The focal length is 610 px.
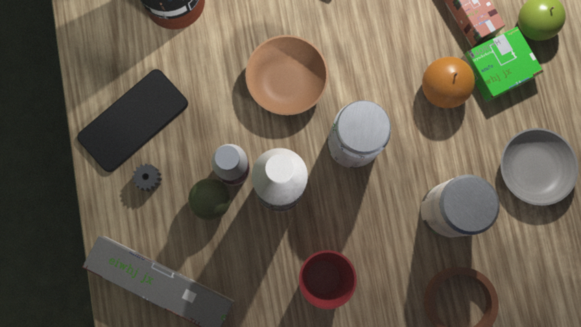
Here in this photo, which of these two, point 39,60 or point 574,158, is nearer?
point 574,158

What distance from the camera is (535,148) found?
33.94 inches

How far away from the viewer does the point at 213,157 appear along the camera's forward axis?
776 mm

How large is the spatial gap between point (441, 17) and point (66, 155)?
1.154 m

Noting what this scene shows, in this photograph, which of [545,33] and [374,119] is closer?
[374,119]

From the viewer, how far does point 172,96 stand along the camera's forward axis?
86.0 cm

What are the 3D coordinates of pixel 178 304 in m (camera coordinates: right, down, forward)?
(-0.145, 0.183, 0.790)

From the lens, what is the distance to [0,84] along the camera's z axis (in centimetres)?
130.9

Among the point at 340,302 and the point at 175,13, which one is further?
the point at 175,13

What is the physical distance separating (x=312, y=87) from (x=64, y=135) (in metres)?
1.046

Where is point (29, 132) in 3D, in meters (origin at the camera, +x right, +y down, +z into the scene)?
(-0.610, -0.072, 1.427)

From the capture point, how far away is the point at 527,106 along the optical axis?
87.5cm

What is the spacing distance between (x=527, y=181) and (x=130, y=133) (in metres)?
0.559

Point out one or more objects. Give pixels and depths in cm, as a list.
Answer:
- jar (358, 133): 74.8 cm
- can (460, 207): 74.1 cm
- bowl (286, 74): 87.2 cm
- ball (209, 199): 79.1 cm

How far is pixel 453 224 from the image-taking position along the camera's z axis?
0.738 metres

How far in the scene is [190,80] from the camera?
87.2cm

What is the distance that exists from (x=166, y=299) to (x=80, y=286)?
0.897 m

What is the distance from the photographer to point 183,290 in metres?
0.793
